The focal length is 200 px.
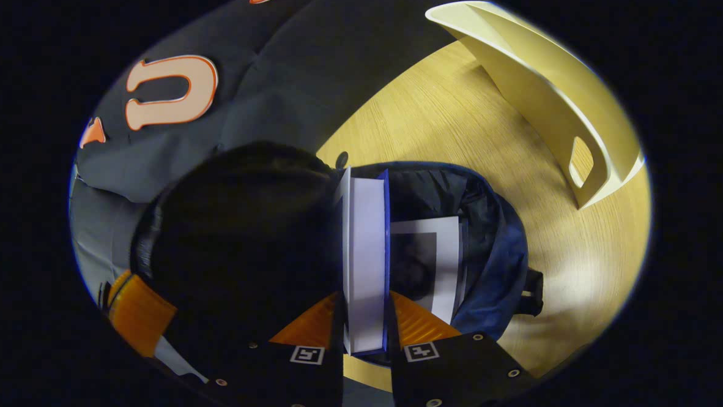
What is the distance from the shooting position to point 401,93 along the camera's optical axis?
367 mm

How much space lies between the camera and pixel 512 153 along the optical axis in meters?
0.194

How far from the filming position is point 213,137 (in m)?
0.401

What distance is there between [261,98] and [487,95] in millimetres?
451

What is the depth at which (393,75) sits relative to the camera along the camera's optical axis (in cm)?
37.7

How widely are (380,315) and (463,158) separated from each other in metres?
0.253

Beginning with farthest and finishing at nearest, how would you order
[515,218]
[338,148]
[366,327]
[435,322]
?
[338,148]
[515,218]
[366,327]
[435,322]

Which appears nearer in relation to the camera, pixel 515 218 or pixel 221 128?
pixel 515 218

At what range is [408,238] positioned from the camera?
0.800ft

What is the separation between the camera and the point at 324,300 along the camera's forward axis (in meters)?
0.124

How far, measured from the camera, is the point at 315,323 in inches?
3.64

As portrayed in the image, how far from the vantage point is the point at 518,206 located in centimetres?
18.4

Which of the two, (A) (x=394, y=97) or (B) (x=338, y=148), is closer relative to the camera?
(A) (x=394, y=97)

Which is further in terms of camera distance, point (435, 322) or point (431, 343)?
point (435, 322)

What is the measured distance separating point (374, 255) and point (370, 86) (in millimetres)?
445

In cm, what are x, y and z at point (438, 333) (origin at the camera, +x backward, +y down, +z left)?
(-7.6, 7.6, -4.1)

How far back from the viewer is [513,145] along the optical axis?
0.632 feet

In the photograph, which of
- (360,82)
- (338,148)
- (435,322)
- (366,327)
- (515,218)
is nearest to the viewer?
(435,322)

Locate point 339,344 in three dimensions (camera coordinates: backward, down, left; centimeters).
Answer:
(-7.3, 7.9, 1.0)

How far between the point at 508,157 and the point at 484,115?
0.086 m

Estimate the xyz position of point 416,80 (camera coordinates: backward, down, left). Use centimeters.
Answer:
(-33.7, -30.5, -12.1)

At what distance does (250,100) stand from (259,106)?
32 millimetres

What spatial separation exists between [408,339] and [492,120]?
12.08 inches
